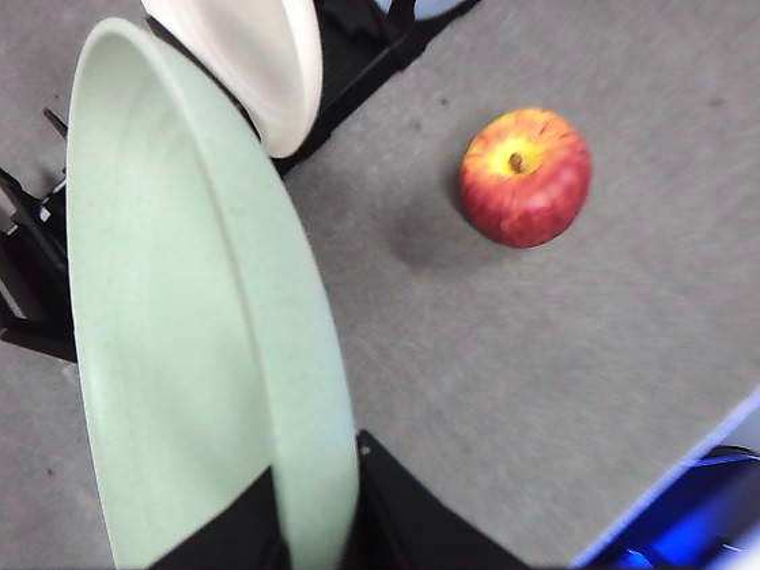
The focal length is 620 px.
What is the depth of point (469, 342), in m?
0.38
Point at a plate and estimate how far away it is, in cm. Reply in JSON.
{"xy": [260, 46], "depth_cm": 38.8}
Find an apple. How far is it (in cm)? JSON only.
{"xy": [525, 166], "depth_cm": 35.0}
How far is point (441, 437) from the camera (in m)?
0.36
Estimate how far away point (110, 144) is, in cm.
19.8
